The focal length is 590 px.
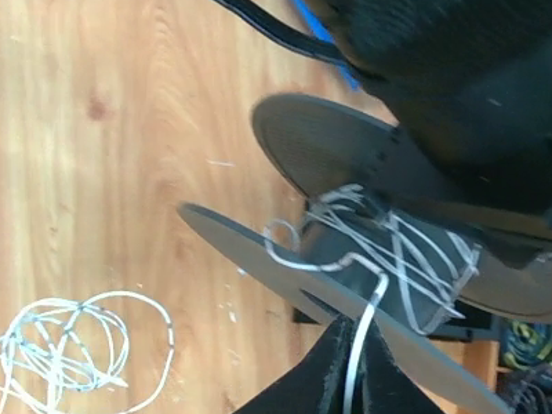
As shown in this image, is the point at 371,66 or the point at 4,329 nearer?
the point at 371,66

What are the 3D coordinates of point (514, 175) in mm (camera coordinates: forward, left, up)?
(149, -63, 8)

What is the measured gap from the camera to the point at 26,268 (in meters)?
0.473

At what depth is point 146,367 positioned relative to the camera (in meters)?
0.487

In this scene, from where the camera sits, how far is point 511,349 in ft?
1.769

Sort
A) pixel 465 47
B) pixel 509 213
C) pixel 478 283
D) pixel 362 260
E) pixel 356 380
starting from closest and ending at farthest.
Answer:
pixel 356 380 → pixel 465 47 → pixel 509 213 → pixel 362 260 → pixel 478 283

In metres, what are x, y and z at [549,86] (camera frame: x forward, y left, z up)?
(0.137, -0.066, 0.030)

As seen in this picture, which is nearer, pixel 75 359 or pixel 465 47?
pixel 465 47

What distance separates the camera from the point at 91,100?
20.07 inches

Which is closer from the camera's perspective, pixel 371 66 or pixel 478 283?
pixel 371 66

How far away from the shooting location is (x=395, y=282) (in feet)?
0.789

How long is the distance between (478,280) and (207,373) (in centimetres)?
28.1

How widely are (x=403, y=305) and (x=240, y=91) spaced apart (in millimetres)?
352

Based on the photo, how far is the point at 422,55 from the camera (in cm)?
12.8

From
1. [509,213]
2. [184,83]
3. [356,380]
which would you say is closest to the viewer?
[356,380]

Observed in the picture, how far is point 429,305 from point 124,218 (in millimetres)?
314

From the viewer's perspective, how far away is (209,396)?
0.497m

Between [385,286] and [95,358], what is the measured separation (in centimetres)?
31.1

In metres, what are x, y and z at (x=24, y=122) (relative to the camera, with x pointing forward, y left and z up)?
(0.492, 0.186, 0.062)

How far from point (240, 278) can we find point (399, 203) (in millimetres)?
344

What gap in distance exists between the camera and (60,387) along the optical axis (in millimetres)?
465

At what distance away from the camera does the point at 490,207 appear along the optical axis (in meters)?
0.150

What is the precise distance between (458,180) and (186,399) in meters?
0.386
